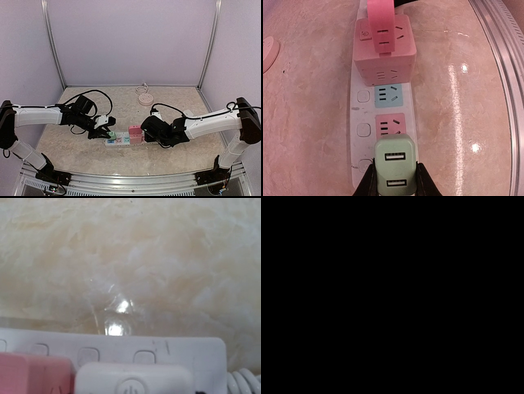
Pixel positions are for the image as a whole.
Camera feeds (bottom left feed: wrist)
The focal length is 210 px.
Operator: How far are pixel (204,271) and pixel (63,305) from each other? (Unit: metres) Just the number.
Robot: 0.145
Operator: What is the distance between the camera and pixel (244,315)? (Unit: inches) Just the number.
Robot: 7.1
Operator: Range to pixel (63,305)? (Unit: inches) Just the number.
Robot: 7.9
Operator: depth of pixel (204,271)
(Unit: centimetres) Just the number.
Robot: 20.1
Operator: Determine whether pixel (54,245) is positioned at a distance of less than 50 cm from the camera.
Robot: yep
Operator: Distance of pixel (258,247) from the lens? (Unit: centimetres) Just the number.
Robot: 20.5
